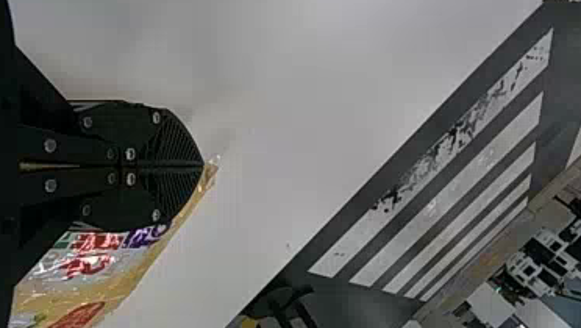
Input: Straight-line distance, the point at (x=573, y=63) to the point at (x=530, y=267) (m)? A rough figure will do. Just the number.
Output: 6.2
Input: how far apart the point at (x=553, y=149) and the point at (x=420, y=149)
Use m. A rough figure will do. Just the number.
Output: 3.0
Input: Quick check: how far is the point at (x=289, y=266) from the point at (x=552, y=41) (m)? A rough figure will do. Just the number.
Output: 2.3
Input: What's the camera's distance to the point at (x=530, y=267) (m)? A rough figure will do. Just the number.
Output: 7.2
